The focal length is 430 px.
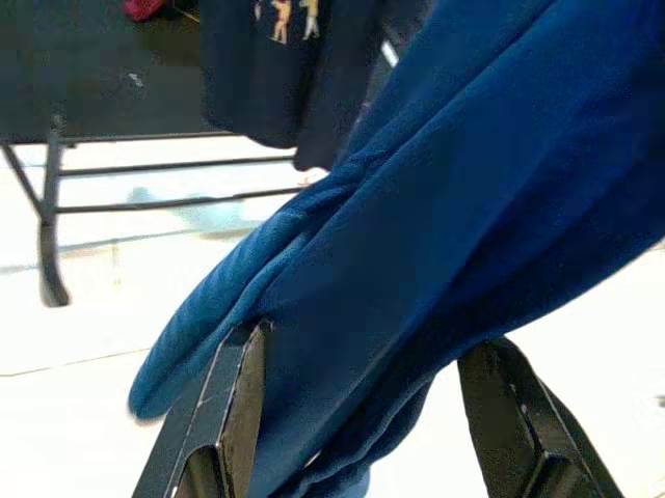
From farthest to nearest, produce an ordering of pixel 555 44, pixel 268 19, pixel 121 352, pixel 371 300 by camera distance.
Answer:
pixel 121 352, pixel 268 19, pixel 371 300, pixel 555 44

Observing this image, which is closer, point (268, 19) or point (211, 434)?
point (211, 434)

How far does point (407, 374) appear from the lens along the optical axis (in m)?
0.10

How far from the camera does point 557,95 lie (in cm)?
6.9

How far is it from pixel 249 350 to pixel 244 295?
0.071 ft

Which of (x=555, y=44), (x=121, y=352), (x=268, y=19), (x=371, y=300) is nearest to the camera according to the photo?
(x=555, y=44)

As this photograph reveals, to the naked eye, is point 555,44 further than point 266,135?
No

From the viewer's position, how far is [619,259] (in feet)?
0.24

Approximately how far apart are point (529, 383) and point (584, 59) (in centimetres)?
5.7

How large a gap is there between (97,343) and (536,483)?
34.19 inches

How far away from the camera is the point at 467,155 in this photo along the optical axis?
7.4 cm

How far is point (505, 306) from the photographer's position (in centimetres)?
8.3

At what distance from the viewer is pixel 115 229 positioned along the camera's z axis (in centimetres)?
91.8

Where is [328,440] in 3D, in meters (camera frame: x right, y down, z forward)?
(-0.002, 0.054, 0.117)

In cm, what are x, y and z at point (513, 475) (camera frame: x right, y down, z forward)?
(3.3, 4.2, 7.7)

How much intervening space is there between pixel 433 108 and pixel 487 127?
0.01m

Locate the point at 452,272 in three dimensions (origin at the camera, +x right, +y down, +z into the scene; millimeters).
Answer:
(23, 5, 84)

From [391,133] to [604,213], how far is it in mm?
43

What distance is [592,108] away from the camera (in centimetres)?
6.9

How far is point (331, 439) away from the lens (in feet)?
0.38

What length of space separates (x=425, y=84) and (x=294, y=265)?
0.05m

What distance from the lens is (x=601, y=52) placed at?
66 millimetres

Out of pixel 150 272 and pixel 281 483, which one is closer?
pixel 281 483
